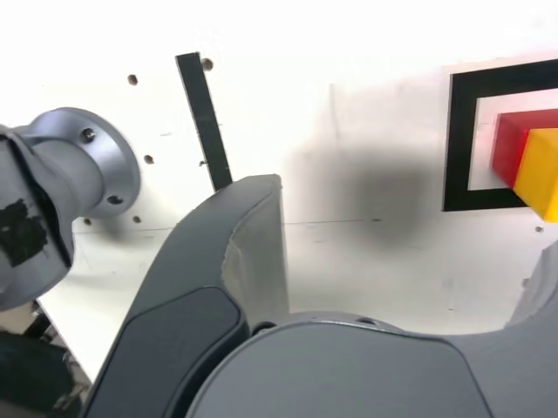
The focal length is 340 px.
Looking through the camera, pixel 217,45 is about 243 mm away.
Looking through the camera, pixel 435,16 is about 212 mm away.
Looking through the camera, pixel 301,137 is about 265 mm away.
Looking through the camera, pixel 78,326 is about 441 mm away.
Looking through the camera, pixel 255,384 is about 53 mm away.
